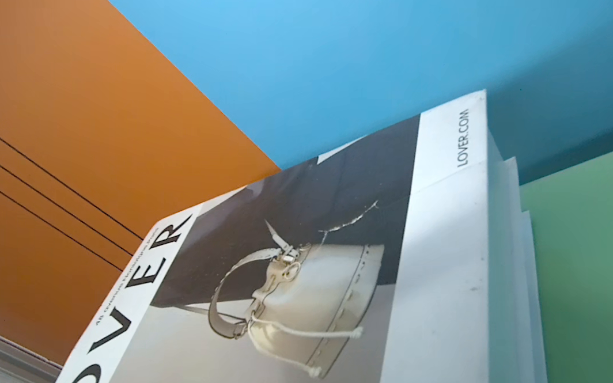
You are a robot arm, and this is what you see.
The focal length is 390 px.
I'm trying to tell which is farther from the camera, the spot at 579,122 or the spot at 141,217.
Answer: The spot at 141,217 lies farther out.
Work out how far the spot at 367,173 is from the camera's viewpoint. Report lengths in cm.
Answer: Around 19.4 cm.
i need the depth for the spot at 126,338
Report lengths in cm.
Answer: The spot at 126,338 sits about 23.8 cm away.
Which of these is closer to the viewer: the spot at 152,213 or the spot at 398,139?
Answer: The spot at 398,139 is closer to the camera.
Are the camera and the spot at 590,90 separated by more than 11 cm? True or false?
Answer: true
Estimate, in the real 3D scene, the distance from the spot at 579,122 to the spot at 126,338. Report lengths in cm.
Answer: I get 34.5 cm.
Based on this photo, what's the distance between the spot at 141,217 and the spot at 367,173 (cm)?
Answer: 33.9 cm
